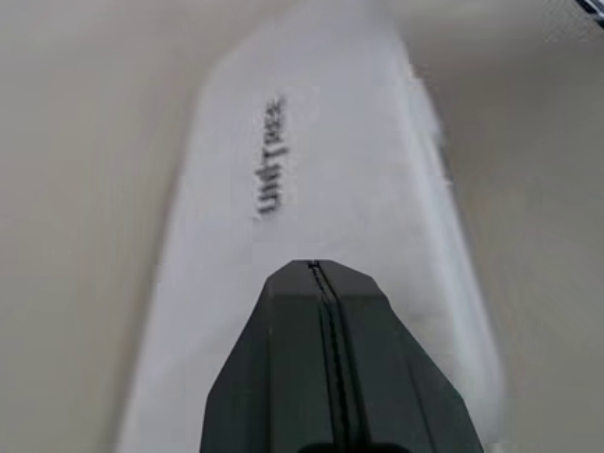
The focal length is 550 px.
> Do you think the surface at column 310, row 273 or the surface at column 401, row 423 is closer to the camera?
The surface at column 401, row 423 is the nearer one.
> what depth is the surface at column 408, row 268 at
About 10.8 cm.
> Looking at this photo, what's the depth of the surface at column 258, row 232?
Maybe 13.8 cm.
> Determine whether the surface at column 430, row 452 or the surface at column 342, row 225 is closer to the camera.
Should be the surface at column 430, row 452.
